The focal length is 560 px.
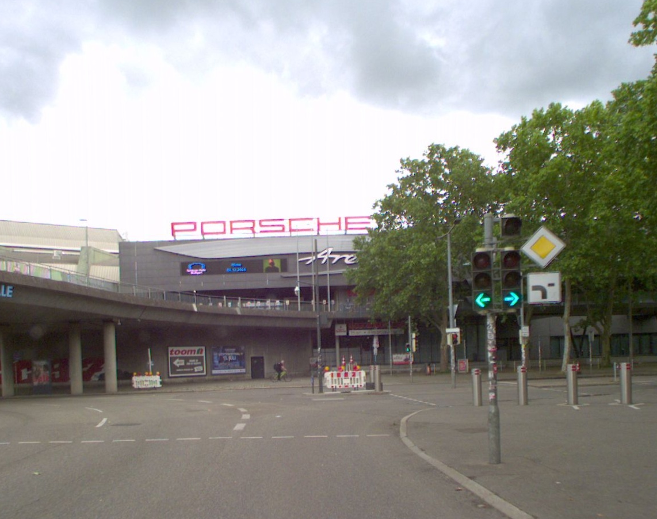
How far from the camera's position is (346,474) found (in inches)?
297

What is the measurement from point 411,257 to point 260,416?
3335 cm

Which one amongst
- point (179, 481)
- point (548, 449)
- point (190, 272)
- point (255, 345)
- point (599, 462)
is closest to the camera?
point (179, 481)

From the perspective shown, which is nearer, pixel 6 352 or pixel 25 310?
pixel 25 310

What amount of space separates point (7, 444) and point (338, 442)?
23.3 ft

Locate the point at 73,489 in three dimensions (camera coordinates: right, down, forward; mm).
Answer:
(-3260, 2856, 6459)

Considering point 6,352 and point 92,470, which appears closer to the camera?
point 92,470

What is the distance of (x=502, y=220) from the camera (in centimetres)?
832

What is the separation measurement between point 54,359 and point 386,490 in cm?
4701

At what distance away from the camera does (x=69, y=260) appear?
71.5 meters

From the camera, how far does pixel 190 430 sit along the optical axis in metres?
13.0

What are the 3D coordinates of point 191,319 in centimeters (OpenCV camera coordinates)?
(-1110, 470, 4398)

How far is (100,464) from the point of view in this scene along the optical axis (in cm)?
826

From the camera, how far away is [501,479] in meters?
6.87

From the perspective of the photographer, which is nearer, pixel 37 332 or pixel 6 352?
pixel 6 352

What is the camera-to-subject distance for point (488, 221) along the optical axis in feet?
28.0

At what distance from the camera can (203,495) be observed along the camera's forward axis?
248 inches

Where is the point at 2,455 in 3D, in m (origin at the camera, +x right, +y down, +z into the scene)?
(-6.01, 3.48, 9.31)

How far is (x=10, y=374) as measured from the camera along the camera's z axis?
37.4 metres

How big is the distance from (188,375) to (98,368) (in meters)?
7.87

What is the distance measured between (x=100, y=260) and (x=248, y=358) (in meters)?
31.8

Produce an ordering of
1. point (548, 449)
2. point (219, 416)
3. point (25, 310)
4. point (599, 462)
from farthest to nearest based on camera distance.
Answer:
point (25, 310)
point (219, 416)
point (548, 449)
point (599, 462)

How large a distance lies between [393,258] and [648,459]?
126ft
